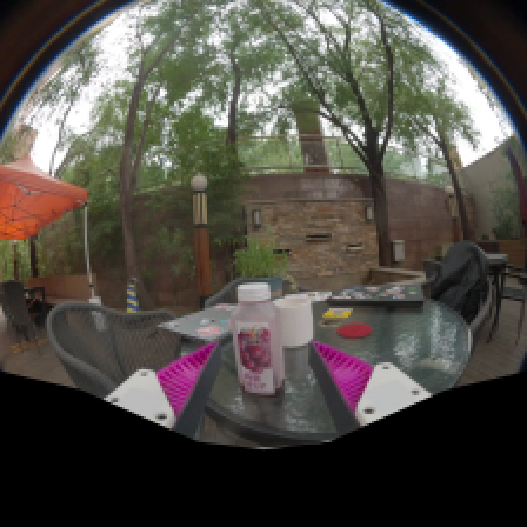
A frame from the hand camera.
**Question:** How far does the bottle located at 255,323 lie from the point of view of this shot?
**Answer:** 0.229 meters

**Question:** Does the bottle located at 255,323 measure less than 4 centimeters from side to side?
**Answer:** No

